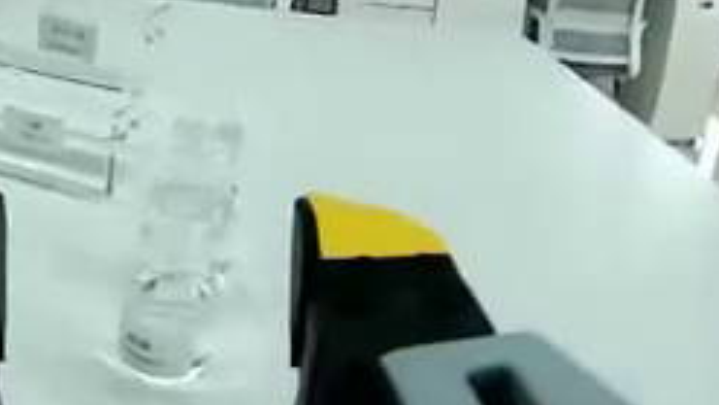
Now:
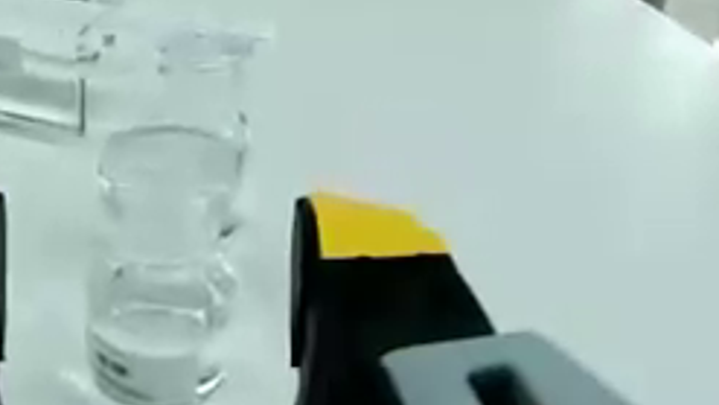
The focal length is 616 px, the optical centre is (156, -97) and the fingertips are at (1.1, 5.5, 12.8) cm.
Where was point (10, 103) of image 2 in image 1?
[51, 168]
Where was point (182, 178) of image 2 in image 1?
[191, 217]
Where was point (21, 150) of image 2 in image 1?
[58, 202]
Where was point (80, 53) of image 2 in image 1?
[112, 133]
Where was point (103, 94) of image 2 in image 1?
[129, 165]
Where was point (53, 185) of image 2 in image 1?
[84, 230]
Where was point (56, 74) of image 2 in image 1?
[92, 149]
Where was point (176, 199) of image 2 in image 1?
[184, 230]
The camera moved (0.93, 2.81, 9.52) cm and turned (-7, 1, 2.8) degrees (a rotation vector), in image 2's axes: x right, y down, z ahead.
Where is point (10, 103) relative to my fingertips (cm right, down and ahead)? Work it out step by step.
In image 1: (51, 168)
Lens distortion: significant, but it mostly cancels in the depth
Without the rotation = (51, 168) rotated by (7, -1, -2.8) degrees = (55, 88)
Shift in x = 55 - 10 = 45 px
Pixels from centre = 55 - 156 = -101 px
Depth = (focal length * move right - pixels from centre * move ahead) / shift = (616 * 0.93 - (-101) * 9.52) / 45 = (572.88 - (-961.52)) / 45 = 1534.4 / 45 = 34.1 cm
Right of the camera ~ -8.6 cm
Down from the camera ~ 11.8 cm
Offset = (right, down, depth) - fingertips = (-8.6, 11.8, 34.1) - (1.1, 5.5, 12.8) = (-9.7, 6.3, 21.3) cm
Would closing now pinch that exact spot? no
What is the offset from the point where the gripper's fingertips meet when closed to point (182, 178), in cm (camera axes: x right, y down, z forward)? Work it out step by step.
In image 1: (191, 217)
Lens distortion: too large to triangulate
Estimated depth ~ 14.4 cm
Right of the camera ~ 0.7 cm
Down from the camera ~ 6.9 cm
Offset = (right, down, depth) - fingertips = (0.7, 6.9, 14.4) - (1.1, 5.5, 12.8) = (-0.4, 1.4, 1.6) cm
Would closing now pinch that exact spot? no
